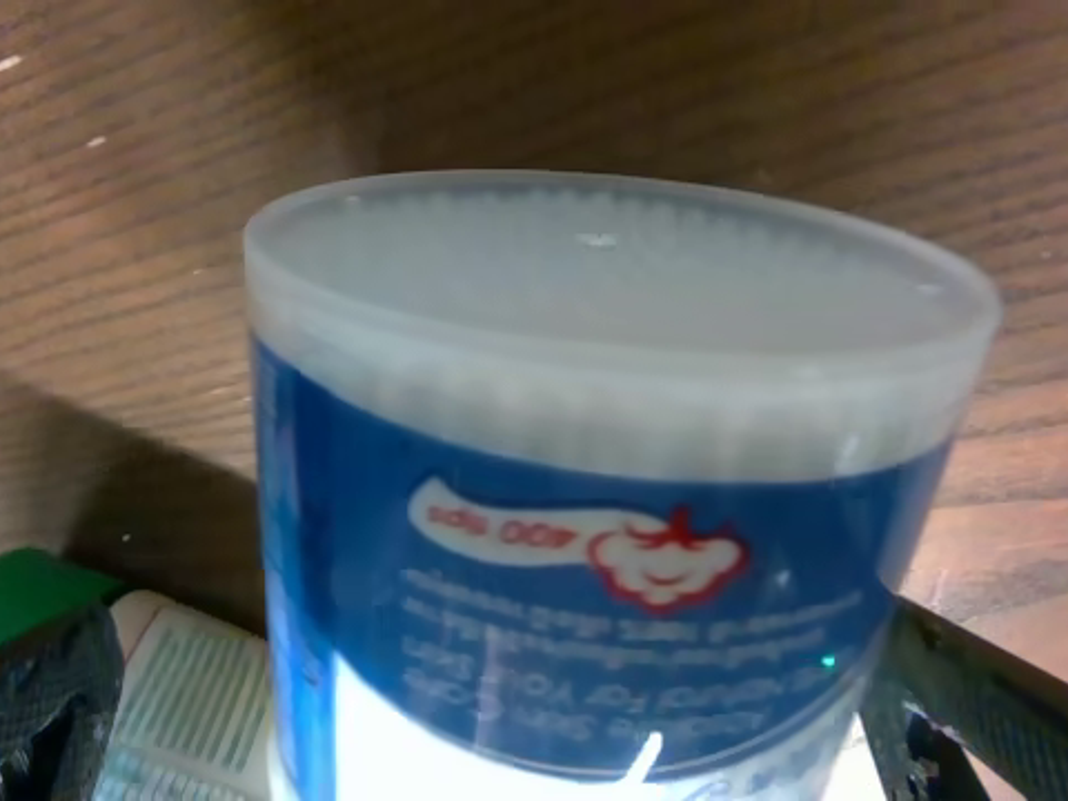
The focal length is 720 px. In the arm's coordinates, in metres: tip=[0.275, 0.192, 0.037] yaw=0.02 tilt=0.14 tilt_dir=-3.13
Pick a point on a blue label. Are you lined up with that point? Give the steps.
Blue label: pixel (575, 610)
Spot straight below the gripper: (470, 662)
Error right in the picture ≈ 0.012 m
Error up in the picture ≈ 0.023 m
Picture right, in the arm's axes = (cos(yaw), sin(yaw)) = (cos(0.02), sin(0.02)) = (1.000, 0.020)
Picture up, in the arm's axes = (-sin(yaw), cos(yaw)) = (-0.020, 1.000)
Move = error right * picture right + error up * picture up = 0.012 * (1.000, 0.020) + 0.023 * (-0.020, 1.000) = (0.012, 0.023) m
Goal = tip + move = (0.275, 0.192) + (0.012, 0.023) = (0.287, 0.215) m
Distance to move = sqrt(0.012^2 + 0.023^2) = 0.026 m
Lined up (within 0.02 m)? 0.026 >= 0.02, so no
